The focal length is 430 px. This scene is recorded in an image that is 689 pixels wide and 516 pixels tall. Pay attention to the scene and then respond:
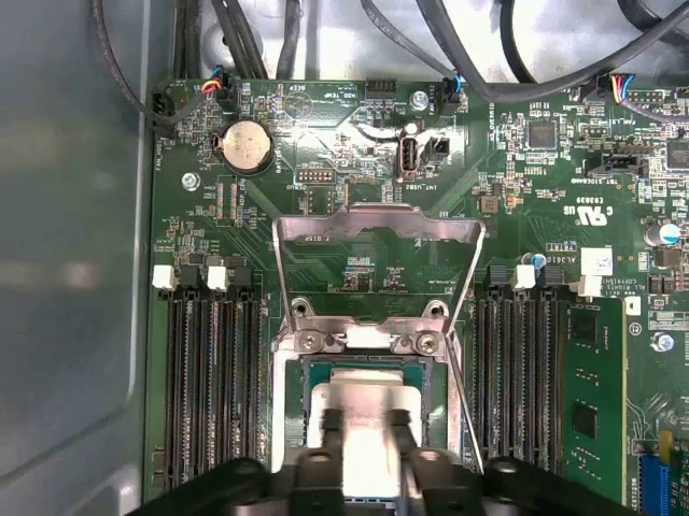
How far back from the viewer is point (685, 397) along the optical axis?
172 millimetres

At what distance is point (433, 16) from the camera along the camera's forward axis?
13.0 cm

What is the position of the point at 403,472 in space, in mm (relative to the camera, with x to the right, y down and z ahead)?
(16, 54, 109)

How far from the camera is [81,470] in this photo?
136mm

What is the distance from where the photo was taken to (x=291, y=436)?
0.171 m

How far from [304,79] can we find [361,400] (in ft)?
0.466

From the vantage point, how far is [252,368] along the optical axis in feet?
0.565

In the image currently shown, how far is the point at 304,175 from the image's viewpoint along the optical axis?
0.177 metres

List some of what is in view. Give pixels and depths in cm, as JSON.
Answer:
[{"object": "flat silver-grey square cpu", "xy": [364, 401], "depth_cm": 15.9}]

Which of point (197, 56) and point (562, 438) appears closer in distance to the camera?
point (562, 438)

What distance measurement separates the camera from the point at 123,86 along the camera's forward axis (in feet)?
0.478

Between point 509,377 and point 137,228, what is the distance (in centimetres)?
16.1

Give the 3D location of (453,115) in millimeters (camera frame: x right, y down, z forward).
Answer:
(47, -61, 177)

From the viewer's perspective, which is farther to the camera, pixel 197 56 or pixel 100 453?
pixel 197 56

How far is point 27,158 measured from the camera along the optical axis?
0.111m

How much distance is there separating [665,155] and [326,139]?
0.466 feet

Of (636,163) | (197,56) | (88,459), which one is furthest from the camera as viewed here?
(197,56)

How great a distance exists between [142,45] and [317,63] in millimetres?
73
